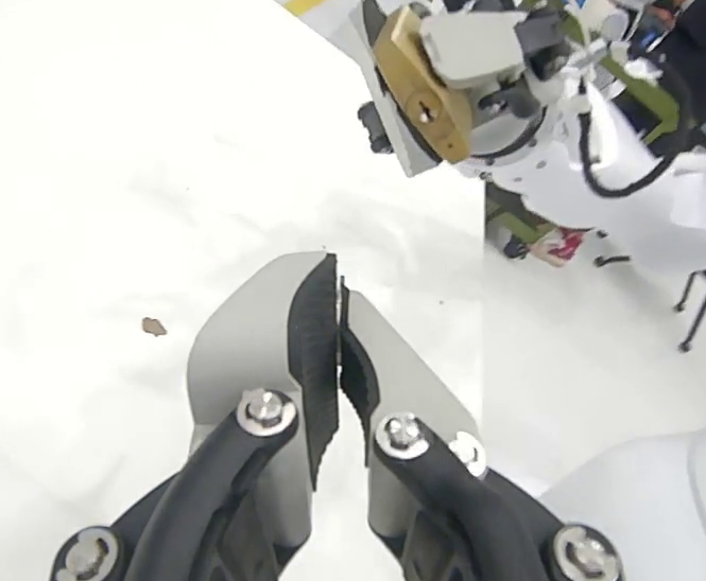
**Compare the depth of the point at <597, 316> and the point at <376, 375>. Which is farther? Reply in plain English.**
That would be the point at <597, 316>.

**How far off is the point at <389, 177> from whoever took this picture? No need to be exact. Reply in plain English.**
Its depth is about 22 inches.

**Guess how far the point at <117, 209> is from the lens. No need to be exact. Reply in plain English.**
I'd say 13 inches.

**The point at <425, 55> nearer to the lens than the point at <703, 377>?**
Yes.

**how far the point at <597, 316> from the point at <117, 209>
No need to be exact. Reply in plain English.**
96 inches or so.

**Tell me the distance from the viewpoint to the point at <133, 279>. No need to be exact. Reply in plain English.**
Estimated at 12 inches.

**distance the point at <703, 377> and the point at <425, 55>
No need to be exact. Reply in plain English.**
I get 126 inches.

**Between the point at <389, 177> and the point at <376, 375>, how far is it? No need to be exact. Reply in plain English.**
Close to 19 inches.

